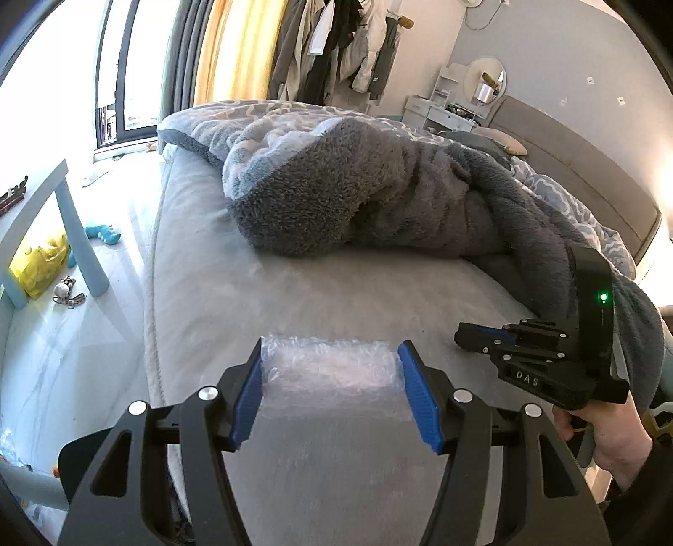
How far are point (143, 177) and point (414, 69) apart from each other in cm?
226.6

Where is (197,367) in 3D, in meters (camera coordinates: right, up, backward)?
(-0.098, -0.063, -0.158)

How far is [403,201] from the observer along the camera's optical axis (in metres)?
0.262

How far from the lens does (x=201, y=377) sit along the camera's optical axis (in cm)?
15.3

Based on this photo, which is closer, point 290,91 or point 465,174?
point 465,174

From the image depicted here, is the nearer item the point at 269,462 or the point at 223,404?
the point at 223,404

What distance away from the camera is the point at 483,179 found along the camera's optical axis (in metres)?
0.327

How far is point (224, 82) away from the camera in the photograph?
1.119 metres

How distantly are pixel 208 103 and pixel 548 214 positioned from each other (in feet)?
2.969

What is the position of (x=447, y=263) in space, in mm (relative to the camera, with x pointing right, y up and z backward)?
(164, 22, -353)

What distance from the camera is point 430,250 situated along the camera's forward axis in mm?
322

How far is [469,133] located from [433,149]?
4.476ft

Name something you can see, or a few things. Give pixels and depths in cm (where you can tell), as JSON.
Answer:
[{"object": "bed", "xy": [295, 302], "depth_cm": 21.8}, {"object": "pale blue counter", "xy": [36, 195]}, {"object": "floor", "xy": [71, 336]}, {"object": "heaped grey fleece blanket", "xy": [379, 197], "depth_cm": 24.6}]

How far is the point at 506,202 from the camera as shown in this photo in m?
0.309

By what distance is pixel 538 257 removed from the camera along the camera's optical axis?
0.289m

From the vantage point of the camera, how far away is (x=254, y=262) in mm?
239

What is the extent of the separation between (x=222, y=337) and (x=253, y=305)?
1.48 inches

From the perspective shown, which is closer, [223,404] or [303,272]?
[223,404]
